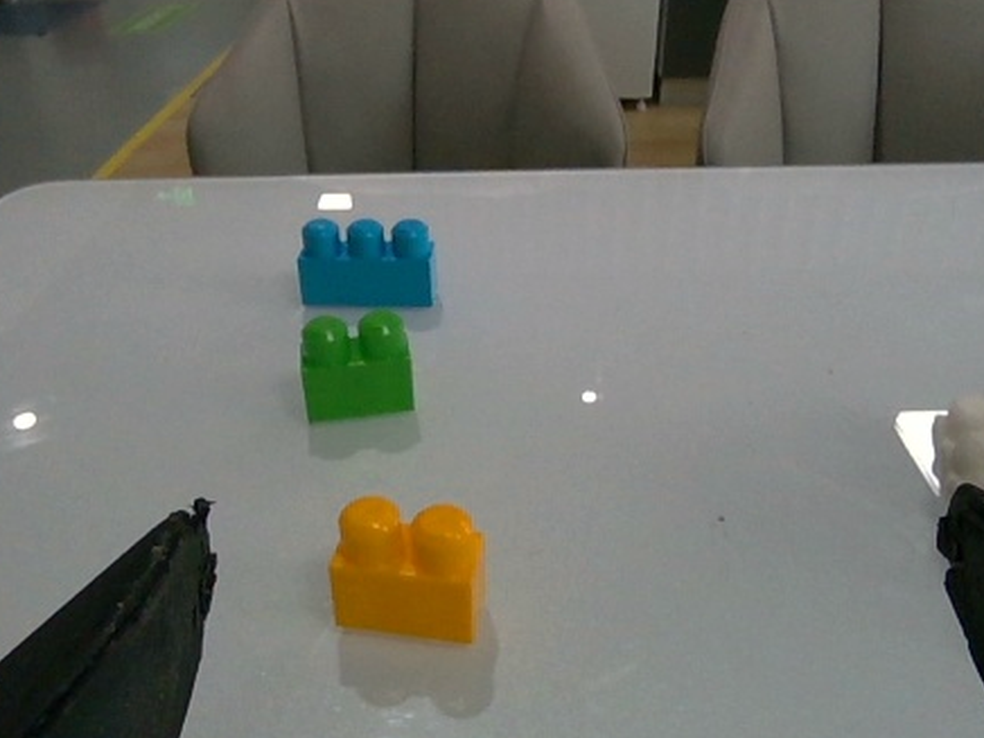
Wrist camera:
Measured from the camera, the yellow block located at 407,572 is 0.38 meters away.
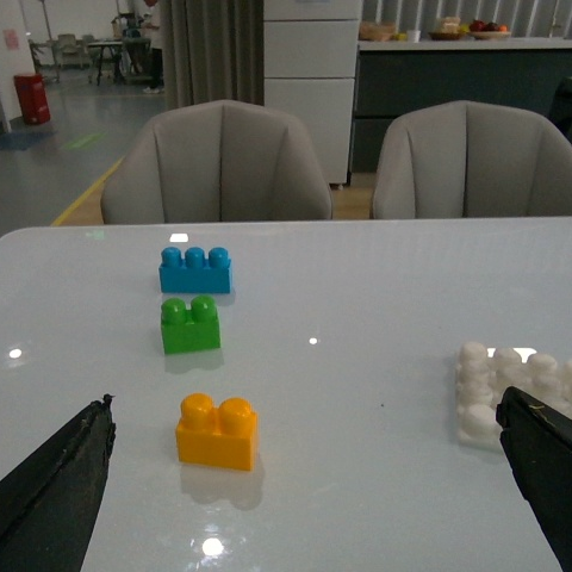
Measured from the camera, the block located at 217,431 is 0.38 meters away.
